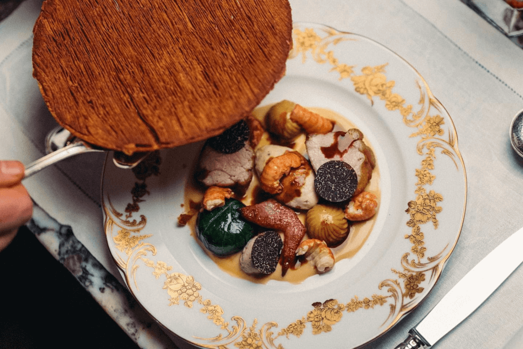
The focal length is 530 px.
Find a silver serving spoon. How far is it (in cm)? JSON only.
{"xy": [73, 147], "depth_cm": 33.4}
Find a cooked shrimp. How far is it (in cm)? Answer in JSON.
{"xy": [278, 171], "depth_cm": 39.0}
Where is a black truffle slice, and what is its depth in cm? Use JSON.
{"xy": [335, 181], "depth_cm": 39.0}
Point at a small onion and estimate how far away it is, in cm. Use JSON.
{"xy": [327, 224], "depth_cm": 38.9}
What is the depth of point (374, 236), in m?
0.40
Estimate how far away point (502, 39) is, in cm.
43.3
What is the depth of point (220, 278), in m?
0.40
